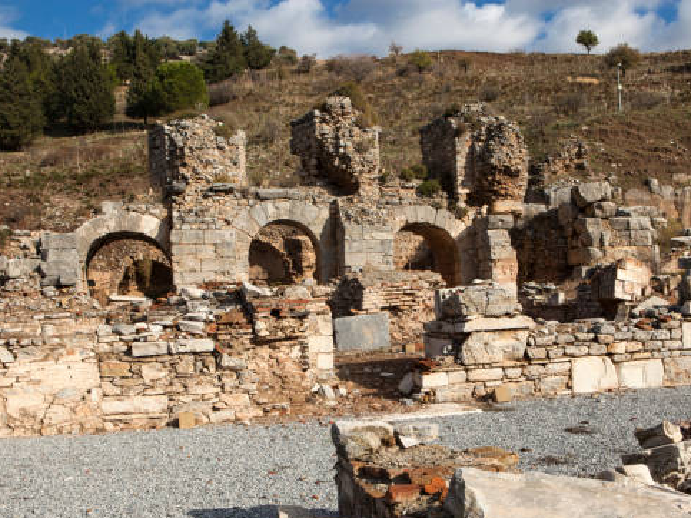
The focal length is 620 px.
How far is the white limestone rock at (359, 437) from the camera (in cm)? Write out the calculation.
Opposite edges: (331, 440), (395, 438)
Actual span ≈ 37.7 cm
Apparent span = √((395 − 331)² + (440 − 438)²) = 64 px
Depth = focal length × actual span / apparent span = 620 × 37.7 / 64 = 365.2 cm
